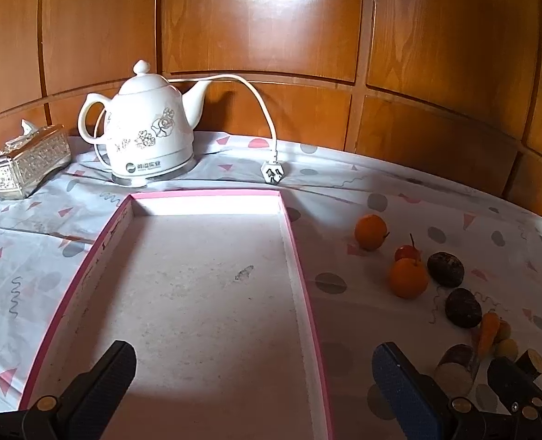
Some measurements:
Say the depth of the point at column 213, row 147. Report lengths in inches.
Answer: Somewhere near 20.2 in.
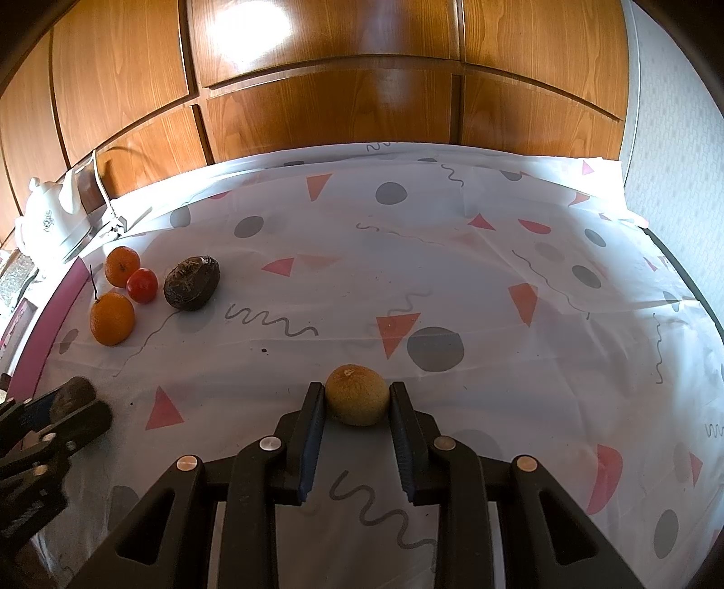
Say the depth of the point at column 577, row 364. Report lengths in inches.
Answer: Somewhere near 4.8 in.
